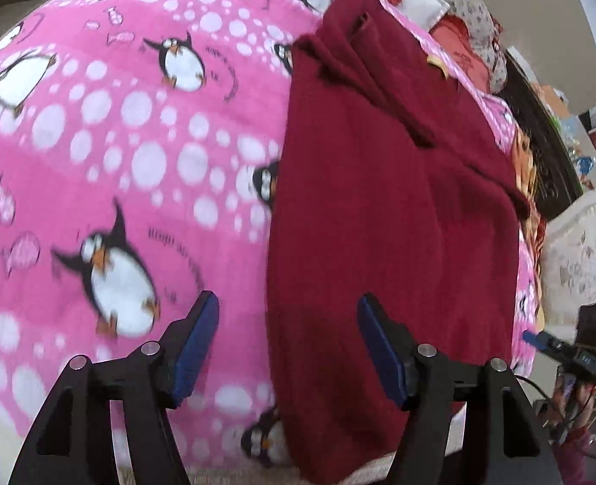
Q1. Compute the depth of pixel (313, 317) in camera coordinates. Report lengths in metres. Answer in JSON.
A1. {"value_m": 0.140}

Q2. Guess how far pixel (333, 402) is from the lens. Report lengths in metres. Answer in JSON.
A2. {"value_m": 0.133}

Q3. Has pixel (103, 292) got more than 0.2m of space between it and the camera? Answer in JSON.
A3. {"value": false}

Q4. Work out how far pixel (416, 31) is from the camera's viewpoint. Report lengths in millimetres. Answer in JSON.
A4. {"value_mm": 351}

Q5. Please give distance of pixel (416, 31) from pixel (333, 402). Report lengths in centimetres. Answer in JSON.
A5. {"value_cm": 58.2}

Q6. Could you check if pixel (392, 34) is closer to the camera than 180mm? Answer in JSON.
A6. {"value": false}

